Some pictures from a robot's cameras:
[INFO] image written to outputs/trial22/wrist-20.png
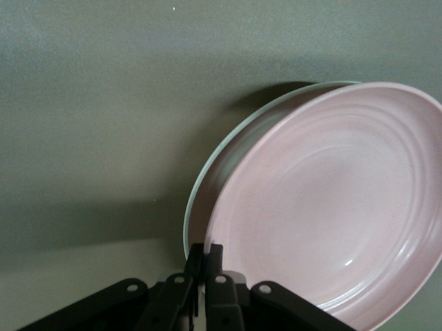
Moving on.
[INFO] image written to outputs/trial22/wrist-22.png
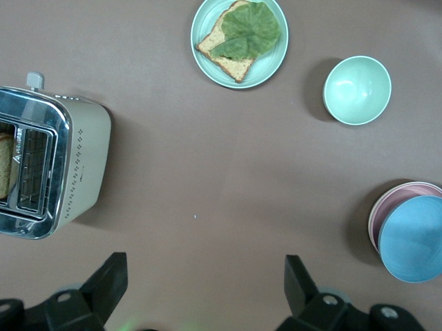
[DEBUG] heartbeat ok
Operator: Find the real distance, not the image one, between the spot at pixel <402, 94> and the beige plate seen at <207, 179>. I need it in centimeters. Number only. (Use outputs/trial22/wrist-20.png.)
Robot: 11.8
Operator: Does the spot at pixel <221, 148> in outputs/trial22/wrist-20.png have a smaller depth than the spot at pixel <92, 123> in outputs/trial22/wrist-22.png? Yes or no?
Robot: Yes.
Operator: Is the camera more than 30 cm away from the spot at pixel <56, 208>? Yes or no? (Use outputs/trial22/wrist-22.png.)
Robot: Yes.
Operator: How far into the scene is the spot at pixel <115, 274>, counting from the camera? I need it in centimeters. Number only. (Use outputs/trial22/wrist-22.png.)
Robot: 13.5
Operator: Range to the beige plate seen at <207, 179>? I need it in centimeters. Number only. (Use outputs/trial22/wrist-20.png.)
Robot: 16.8
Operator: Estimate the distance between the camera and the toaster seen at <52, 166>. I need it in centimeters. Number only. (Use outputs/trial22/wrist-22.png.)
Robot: 43.7
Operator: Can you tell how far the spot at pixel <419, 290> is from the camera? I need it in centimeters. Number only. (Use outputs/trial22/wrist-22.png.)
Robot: 66.6
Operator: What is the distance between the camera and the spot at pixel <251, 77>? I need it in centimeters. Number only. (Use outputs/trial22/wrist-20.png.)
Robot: 16.8
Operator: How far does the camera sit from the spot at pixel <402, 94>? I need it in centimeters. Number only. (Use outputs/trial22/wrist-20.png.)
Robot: 14.2
